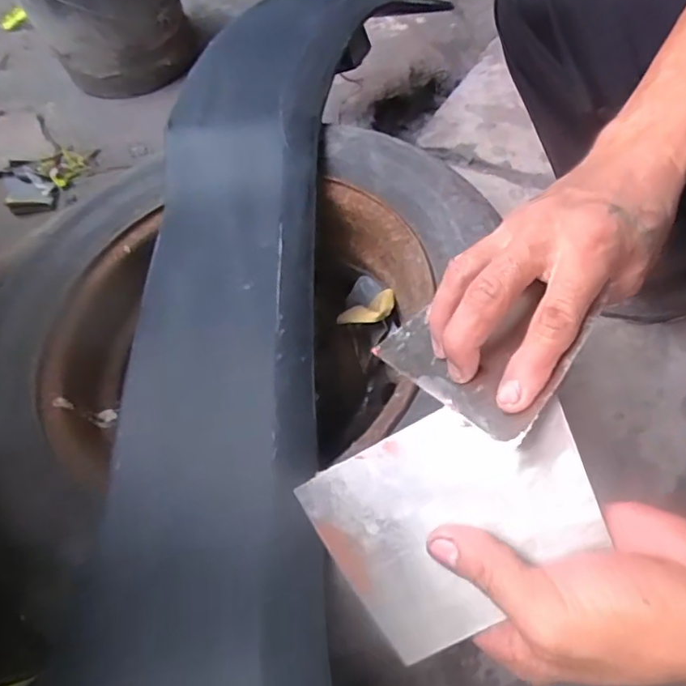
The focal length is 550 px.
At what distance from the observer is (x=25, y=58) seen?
3.861 feet

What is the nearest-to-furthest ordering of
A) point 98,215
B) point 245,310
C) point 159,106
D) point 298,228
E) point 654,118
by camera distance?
point 654,118
point 245,310
point 298,228
point 98,215
point 159,106

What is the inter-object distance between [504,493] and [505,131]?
0.712m

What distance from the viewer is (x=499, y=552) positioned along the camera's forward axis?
0.247 meters

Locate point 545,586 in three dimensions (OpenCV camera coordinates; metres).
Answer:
(0.085, 0.101, 0.227)

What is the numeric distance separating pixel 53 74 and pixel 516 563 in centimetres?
124.6

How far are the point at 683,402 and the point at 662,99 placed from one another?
404 mm

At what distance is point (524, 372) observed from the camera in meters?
0.251

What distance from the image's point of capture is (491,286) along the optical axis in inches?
10.37

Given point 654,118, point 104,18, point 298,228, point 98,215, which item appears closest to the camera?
point 654,118

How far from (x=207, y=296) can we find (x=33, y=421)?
206 mm

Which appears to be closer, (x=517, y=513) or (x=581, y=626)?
(x=581, y=626)

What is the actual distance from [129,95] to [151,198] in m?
0.538

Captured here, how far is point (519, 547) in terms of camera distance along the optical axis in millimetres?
259

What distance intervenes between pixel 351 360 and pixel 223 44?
1.410 feet

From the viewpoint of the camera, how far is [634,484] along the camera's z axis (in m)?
0.571

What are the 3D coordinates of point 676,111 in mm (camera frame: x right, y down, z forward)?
(185, -129, 283)

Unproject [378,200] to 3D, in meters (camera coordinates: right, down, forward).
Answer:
(0.042, -0.160, 0.606)

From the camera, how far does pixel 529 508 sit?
0.847 ft

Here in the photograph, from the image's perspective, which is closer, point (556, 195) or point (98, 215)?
point (556, 195)

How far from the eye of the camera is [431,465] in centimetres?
28.2

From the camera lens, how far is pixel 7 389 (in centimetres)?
57.3

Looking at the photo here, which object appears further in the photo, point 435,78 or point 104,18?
point 435,78
